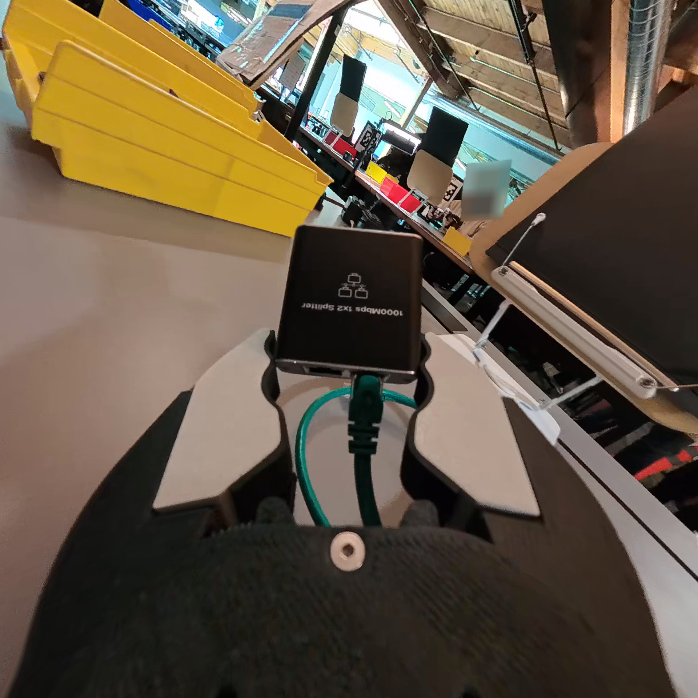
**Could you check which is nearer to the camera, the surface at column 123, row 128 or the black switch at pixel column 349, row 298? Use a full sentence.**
Between the surface at column 123, row 128 and the black switch at pixel column 349, row 298, the one closer to the camera is the black switch at pixel column 349, row 298.

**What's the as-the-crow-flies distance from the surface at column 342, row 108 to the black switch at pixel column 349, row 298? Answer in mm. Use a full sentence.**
The 3D distance between the surface at column 342, row 108 and the black switch at pixel column 349, row 298 comes to 2994 millimeters.

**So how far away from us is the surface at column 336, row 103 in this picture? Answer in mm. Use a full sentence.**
In this image, the depth of the surface at column 336, row 103 is roughly 2412 millimeters.

